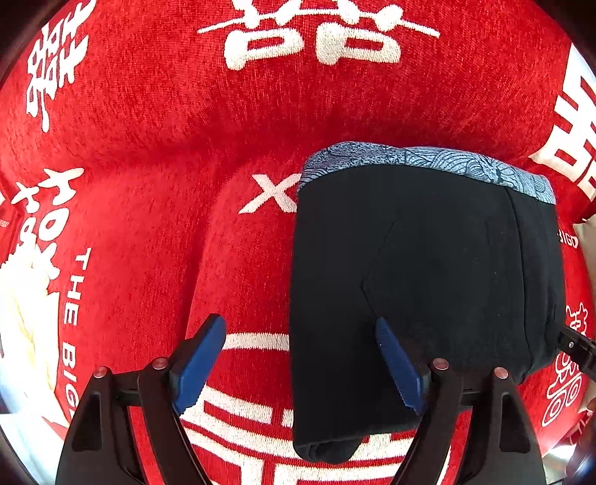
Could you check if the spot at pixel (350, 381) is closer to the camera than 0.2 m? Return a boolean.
True
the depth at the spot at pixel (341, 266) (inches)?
4.9
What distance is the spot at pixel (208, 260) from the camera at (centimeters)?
21.4
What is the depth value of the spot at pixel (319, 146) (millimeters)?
215
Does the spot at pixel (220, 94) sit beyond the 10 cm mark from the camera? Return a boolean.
True
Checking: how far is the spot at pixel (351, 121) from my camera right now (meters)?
0.179
